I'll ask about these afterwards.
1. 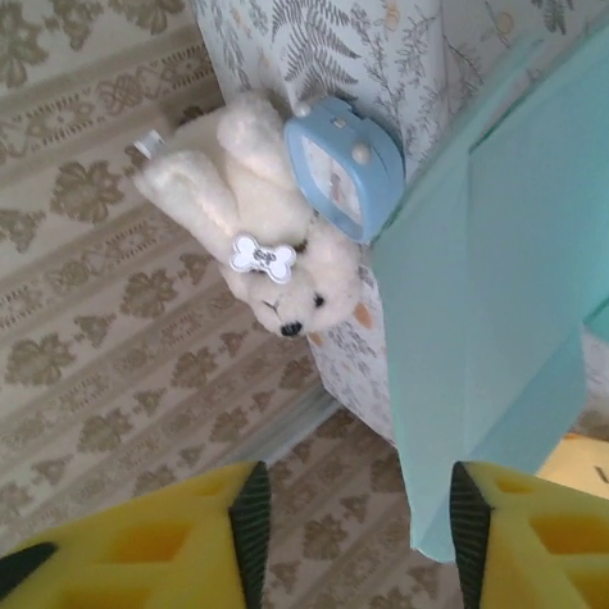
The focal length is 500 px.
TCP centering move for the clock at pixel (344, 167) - 1 centimeter to the left and 1 centimeter up
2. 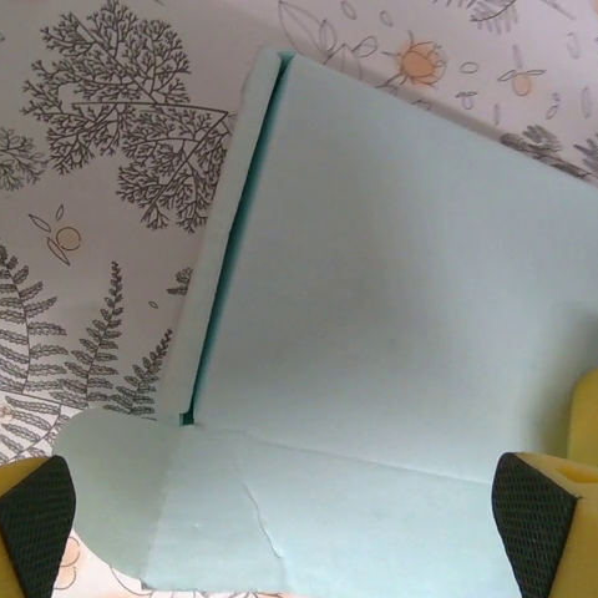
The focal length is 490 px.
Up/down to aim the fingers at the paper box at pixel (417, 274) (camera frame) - up
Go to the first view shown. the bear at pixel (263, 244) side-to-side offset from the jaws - 8 centimeters to the left
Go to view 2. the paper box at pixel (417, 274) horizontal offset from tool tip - 4 centimeters to the right
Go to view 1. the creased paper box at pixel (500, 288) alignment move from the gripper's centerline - 5 centimeters to the right and 0 centimeters up
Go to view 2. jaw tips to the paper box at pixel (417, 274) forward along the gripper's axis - 6 centimeters
